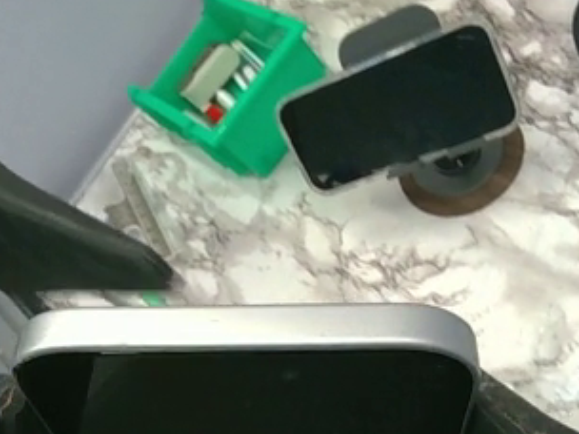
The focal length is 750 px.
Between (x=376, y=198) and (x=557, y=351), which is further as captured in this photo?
(x=376, y=198)

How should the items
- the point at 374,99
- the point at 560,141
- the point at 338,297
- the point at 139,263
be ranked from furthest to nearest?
the point at 338,297, the point at 560,141, the point at 374,99, the point at 139,263

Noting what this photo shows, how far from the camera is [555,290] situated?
1.561 ft

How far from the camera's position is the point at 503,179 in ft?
1.724

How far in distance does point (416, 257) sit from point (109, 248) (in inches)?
15.48

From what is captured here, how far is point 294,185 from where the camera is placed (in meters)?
0.630

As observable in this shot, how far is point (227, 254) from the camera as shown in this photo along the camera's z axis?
2.084ft

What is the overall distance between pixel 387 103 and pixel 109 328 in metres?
0.401

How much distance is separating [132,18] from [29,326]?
734 millimetres

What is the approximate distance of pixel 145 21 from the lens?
808 millimetres

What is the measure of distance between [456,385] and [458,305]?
0.407 meters

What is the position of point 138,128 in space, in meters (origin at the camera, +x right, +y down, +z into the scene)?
(-0.155, -0.089, 0.773)

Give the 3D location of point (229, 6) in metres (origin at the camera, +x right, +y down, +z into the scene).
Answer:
(-0.052, -0.180, 0.658)

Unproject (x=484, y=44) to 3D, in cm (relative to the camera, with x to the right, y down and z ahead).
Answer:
(11.6, -10.2, 45.3)

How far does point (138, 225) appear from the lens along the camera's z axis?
69.1 cm

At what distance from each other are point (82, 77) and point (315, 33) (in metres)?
0.254

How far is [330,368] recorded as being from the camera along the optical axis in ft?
0.350

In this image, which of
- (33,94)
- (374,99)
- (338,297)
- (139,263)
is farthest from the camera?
(33,94)

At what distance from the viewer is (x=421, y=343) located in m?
0.103

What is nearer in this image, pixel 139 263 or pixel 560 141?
pixel 139 263

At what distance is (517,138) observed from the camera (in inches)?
21.08

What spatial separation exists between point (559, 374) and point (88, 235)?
1.192 ft

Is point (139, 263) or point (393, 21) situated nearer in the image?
point (139, 263)
